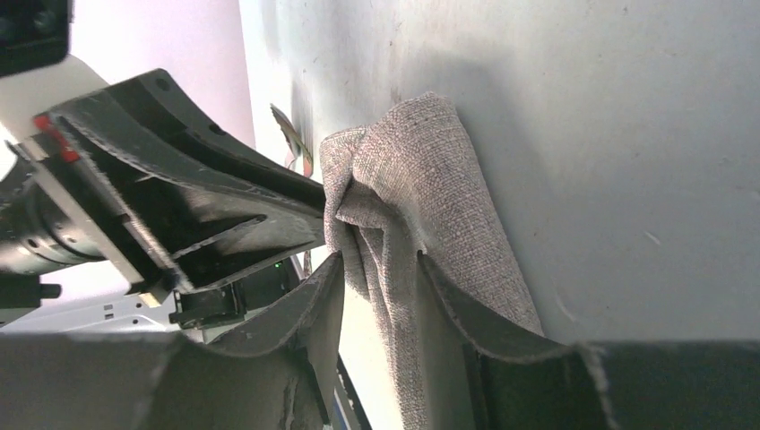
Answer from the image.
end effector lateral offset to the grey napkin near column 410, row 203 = right by 0.4 inches
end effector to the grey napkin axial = 0.2 inches
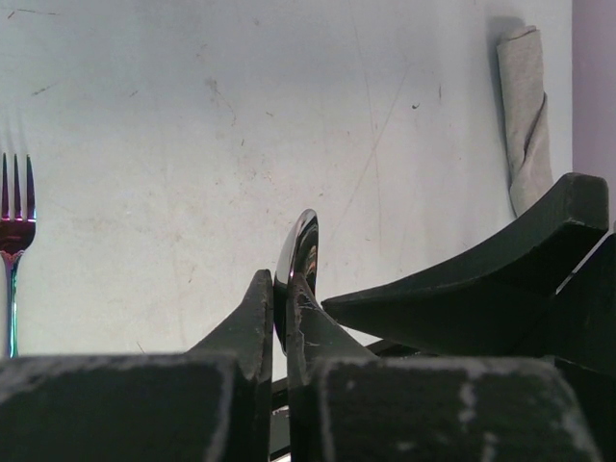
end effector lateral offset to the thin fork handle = left by 7.1 inches
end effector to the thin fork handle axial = 3.0 inches
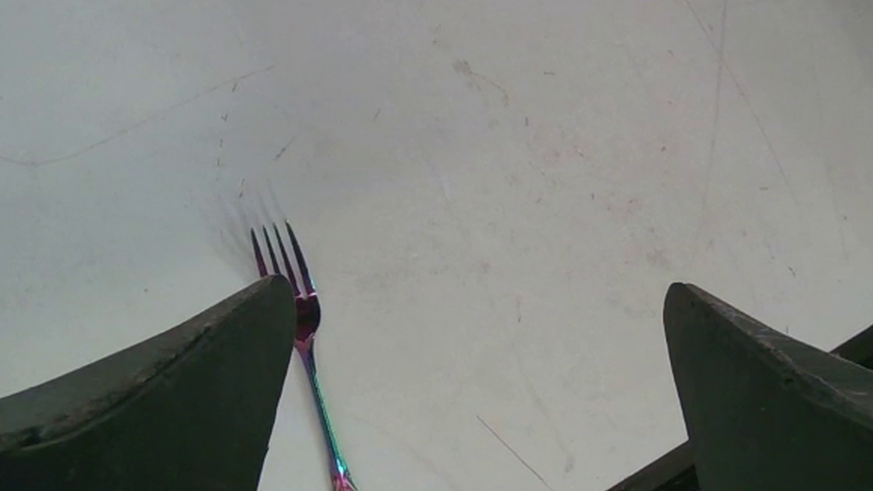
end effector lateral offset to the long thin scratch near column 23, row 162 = left by 9.7 inches
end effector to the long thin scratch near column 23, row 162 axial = 6.6 inches
